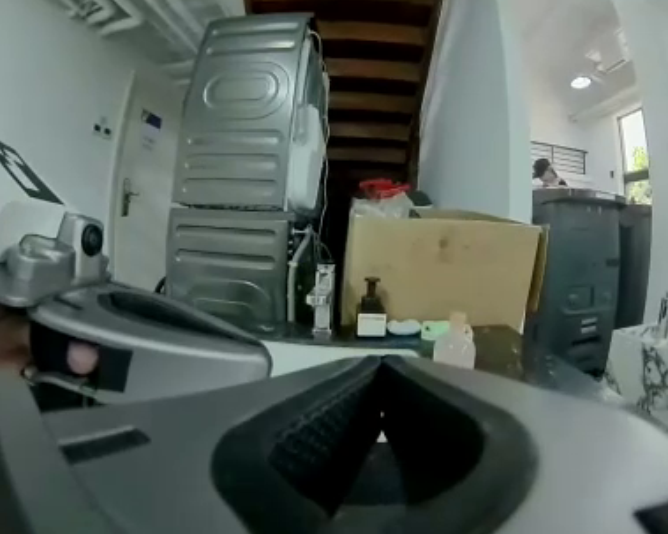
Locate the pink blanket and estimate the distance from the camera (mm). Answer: I'd need a view that shows the pink blanket, and this one doesn't.
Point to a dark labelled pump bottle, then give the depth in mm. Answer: [369, 314], 602 millimeters
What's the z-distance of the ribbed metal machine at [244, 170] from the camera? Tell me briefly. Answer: Close to 918 millimeters.
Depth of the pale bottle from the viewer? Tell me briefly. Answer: Looks like 438 millimeters.
